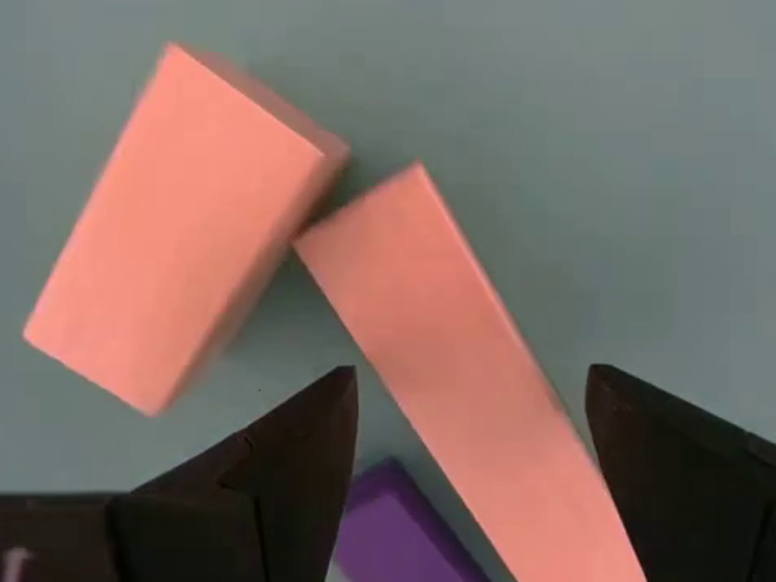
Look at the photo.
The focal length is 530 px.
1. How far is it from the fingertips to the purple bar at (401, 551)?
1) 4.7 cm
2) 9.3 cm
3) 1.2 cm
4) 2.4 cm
1)
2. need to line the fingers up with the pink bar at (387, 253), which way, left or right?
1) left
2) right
1)
